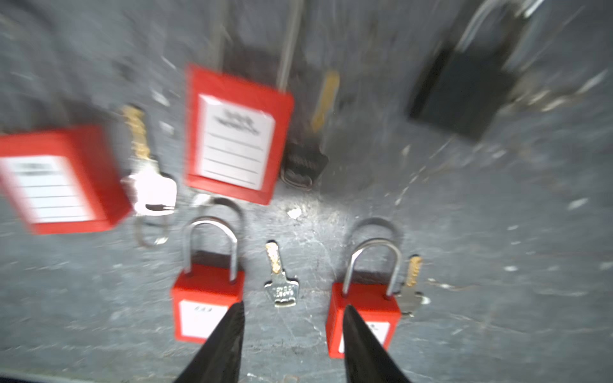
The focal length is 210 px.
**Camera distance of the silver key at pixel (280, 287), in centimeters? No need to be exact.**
Looks like 14cm.

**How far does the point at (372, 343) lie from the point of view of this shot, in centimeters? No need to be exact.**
Estimated at 7cm.

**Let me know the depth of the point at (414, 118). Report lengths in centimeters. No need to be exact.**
It's roughly 10cm from the lens.

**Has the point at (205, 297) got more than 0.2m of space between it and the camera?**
no

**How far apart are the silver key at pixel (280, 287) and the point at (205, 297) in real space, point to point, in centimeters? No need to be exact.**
Estimated: 5cm.

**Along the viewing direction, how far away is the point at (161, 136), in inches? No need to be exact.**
Around 4in.

